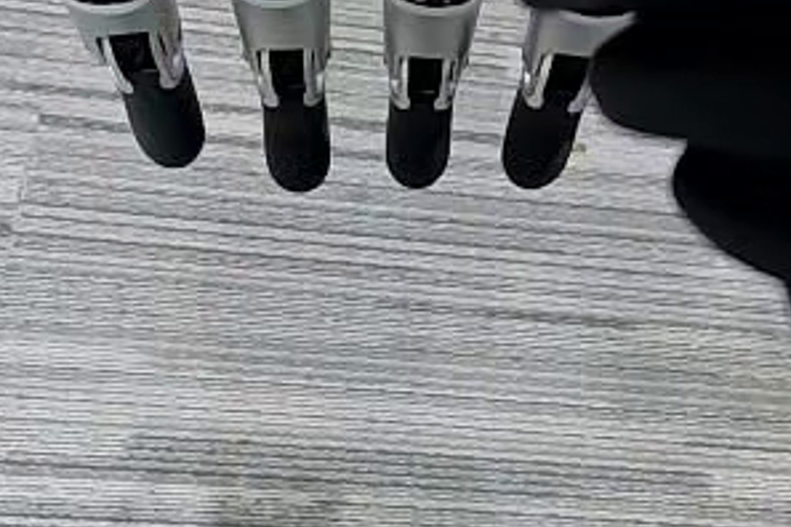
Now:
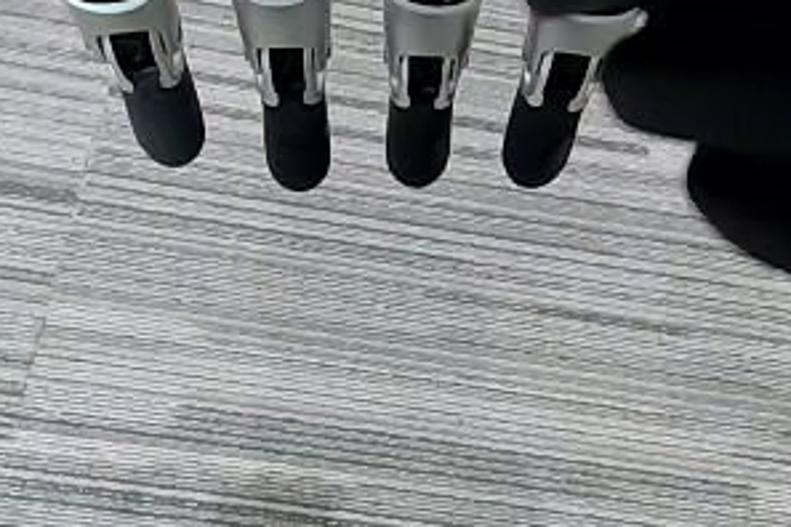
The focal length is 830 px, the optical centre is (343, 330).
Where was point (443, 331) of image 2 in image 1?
[393, 340]
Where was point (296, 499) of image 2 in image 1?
[255, 521]
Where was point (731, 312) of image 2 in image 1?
[675, 302]
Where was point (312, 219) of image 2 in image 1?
[256, 236]
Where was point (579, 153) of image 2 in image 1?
hidden
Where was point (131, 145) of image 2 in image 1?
[65, 172]
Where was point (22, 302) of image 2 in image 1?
out of view
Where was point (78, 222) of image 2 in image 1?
[14, 254]
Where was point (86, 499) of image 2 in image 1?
out of view
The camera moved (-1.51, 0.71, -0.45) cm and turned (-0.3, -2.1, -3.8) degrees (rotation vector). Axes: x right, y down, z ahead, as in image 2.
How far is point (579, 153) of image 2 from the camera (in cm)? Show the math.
In image 1: hidden, so can't triangulate
Estimated depth ≈ 71.0 cm
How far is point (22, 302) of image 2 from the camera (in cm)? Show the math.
In image 1: out of view, so can't triangulate
Estimated depth ≈ 60.0 cm
